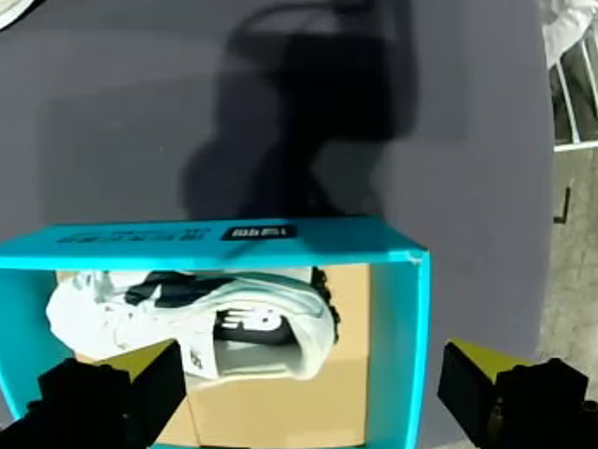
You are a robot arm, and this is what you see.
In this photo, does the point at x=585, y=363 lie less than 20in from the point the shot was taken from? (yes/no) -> No
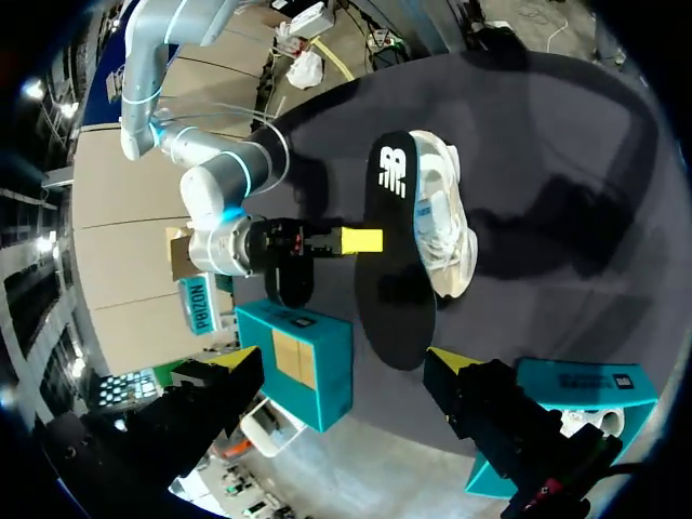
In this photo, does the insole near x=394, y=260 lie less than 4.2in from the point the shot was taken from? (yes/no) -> No
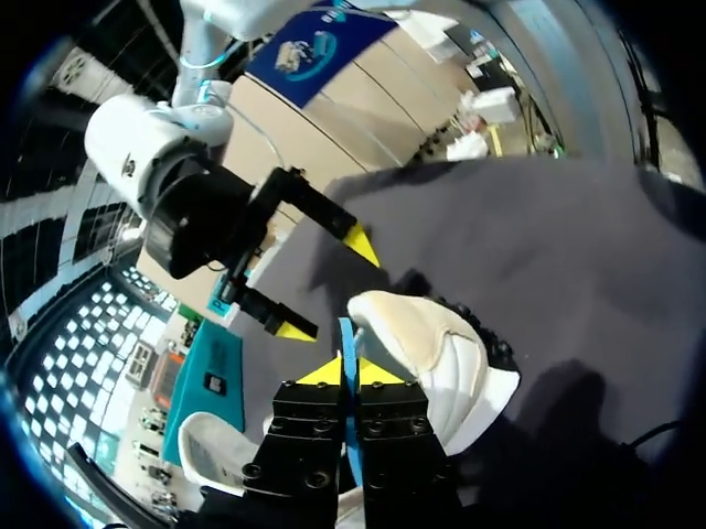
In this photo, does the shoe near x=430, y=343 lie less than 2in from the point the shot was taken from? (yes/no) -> No
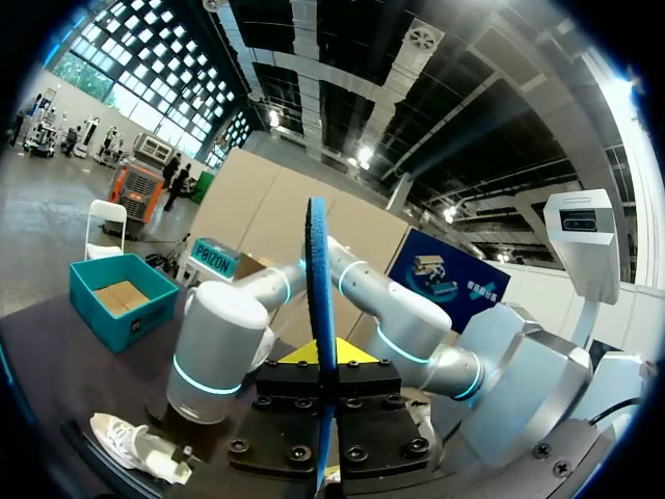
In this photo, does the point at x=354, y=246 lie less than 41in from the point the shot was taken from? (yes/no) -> No
